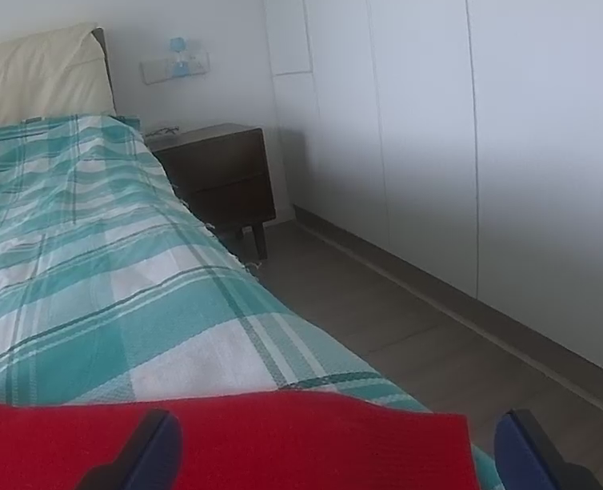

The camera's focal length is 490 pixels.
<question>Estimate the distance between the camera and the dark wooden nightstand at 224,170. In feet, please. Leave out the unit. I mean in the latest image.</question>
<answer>5</answer>
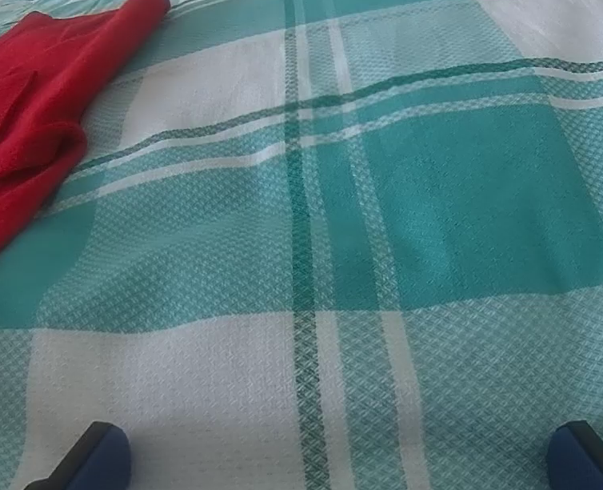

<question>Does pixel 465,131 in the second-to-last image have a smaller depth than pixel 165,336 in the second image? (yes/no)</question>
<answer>no</answer>
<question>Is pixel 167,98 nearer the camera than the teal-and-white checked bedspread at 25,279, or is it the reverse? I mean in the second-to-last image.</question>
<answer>teal-and-white checked bedspread at 25,279</answer>
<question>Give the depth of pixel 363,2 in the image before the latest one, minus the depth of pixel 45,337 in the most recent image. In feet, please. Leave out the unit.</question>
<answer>4</answer>
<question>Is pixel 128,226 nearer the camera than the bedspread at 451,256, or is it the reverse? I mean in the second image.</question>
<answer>bedspread at 451,256</answer>
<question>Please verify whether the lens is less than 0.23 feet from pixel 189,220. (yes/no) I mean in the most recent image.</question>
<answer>no</answer>
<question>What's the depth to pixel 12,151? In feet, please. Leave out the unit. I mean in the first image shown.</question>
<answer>4</answer>
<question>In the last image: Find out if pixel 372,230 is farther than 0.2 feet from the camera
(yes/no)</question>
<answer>yes</answer>
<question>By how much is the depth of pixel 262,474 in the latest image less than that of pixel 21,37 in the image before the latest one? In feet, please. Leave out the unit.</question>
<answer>4</answer>
